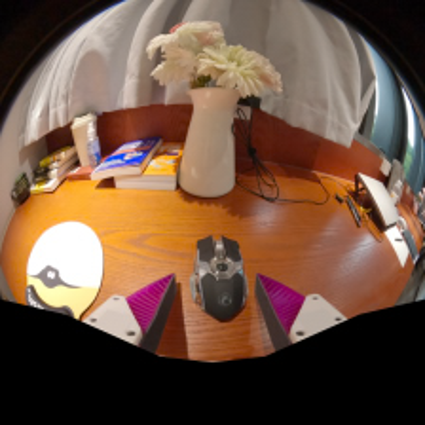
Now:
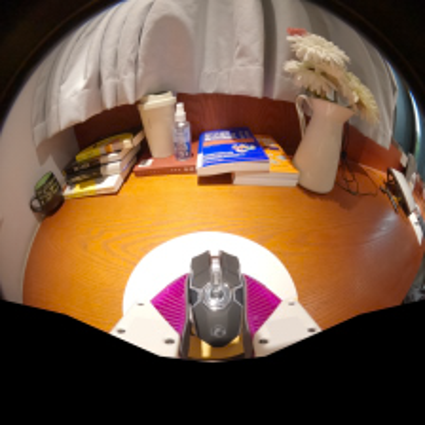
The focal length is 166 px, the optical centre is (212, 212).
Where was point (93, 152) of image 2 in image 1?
[47, 160]
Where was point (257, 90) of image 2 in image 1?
[132, 101]
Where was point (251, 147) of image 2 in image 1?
[139, 154]
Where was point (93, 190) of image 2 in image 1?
[42, 188]
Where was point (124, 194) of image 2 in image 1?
[56, 193]
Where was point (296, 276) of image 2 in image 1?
[111, 270]
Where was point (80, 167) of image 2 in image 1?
[40, 171]
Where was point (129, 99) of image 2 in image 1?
[60, 123]
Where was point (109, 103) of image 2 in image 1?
[50, 127]
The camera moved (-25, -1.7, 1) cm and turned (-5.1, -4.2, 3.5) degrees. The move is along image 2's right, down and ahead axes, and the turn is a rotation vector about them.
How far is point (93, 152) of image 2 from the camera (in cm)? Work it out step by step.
In image 1: (47, 160)
Lens distortion: too large to triangulate
Estimated depth ≈ 32.7 cm
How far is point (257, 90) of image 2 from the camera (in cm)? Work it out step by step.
In image 1: (132, 101)
Lens distortion: too large to triangulate
Estimated depth ≈ 24.1 cm
